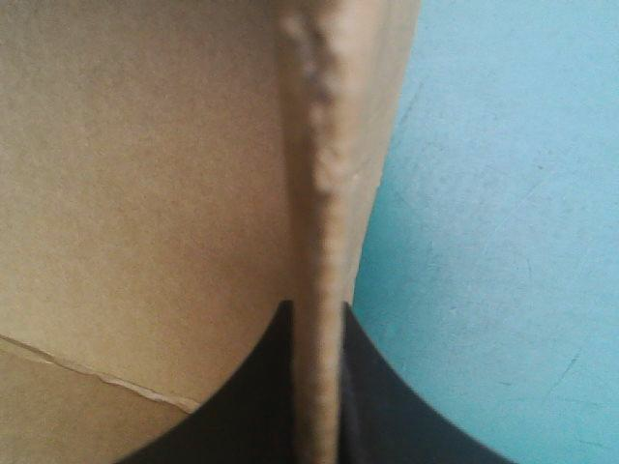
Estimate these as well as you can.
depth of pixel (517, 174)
26.6 centimeters
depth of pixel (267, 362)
8.8 centimeters
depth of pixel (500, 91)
26.7 centimeters
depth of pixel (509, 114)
26.6 centimeters
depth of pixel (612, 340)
26.0 centimeters
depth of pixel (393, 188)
27.6 centimeters
